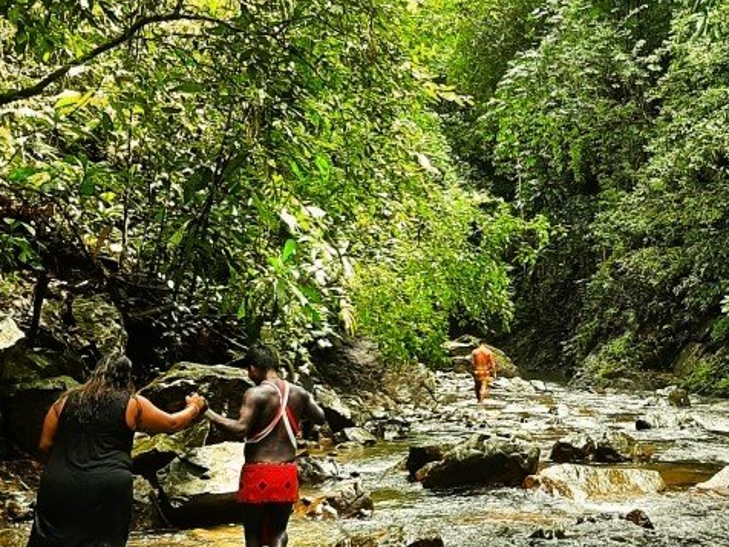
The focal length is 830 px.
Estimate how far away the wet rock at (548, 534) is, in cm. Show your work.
Edge pixels: (530, 535), (567, 536)
Real span ~ 30.3 cm
Span in pixels = sqrt((567 - 530)**2 + (536 - 535)**2) = 37 px
Distance from the camera = focal length * real span / span in pixels = 830 * 30.3 / 37 = 679.7 cm
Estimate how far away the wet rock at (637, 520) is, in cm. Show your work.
Edge pixels: (625, 514), (654, 528)
Real span ~ 28.1 cm
Span in pixels = sqrt((654 - 625)**2 + (528 - 514)**2) = 32 px
Distance from the camera = focal length * real span / span in pixels = 830 * 28.1 / 32 = 728.8 cm
